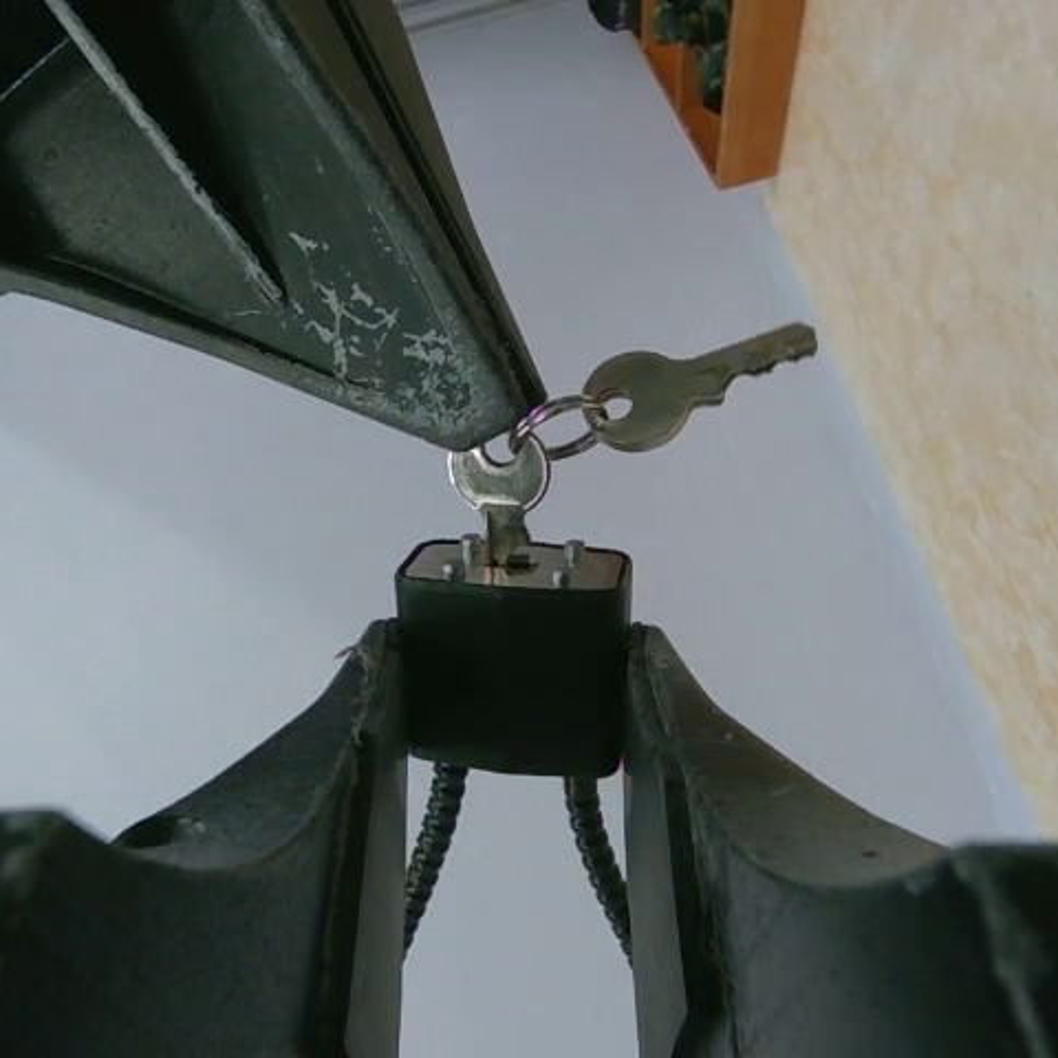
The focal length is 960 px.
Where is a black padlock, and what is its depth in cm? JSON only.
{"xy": [512, 629], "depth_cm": 13.2}
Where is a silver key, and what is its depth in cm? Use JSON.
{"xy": [668, 386], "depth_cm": 11.5}
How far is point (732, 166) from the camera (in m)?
0.71
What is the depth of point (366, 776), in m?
0.09
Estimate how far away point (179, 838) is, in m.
0.07
